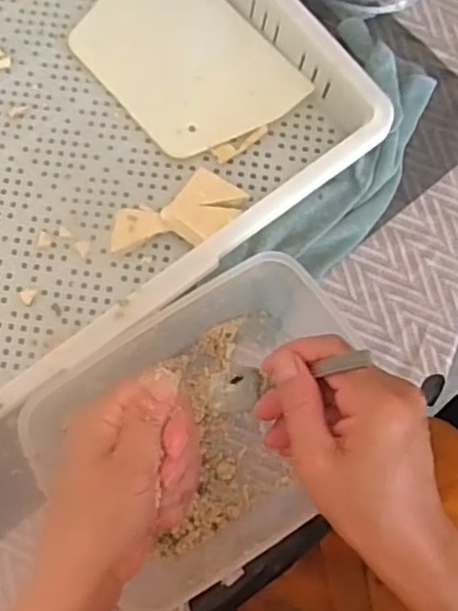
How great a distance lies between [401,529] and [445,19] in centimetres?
42.9

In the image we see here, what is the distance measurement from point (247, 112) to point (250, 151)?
0.103 ft

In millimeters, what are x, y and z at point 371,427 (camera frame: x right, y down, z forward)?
(68, 59, 316)

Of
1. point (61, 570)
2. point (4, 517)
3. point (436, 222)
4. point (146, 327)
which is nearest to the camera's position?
point (61, 570)

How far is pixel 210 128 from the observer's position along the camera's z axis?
0.52 meters

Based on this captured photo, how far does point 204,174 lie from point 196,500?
23.6 centimetres

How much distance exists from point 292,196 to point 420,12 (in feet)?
0.73

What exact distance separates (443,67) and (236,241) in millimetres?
243

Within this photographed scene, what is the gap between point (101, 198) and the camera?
50.7 centimetres

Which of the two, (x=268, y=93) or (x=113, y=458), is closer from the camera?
(x=113, y=458)

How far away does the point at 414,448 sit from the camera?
32.1cm

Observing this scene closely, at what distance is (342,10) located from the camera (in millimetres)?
552

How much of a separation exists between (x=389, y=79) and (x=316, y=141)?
70mm

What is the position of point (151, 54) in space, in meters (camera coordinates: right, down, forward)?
(-0.063, -0.204, 0.536)

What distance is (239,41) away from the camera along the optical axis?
0.53 meters

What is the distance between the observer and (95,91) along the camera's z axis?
53.1 cm

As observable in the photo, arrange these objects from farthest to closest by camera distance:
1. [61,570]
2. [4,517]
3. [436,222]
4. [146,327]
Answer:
[436,222] > [4,517] > [146,327] > [61,570]

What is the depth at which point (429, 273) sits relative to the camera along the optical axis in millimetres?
498

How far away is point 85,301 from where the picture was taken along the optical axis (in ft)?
1.59

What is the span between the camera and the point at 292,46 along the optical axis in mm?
520

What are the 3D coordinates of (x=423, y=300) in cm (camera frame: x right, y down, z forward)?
(14.5, -0.3, 49.3)

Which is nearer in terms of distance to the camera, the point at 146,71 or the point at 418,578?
the point at 418,578
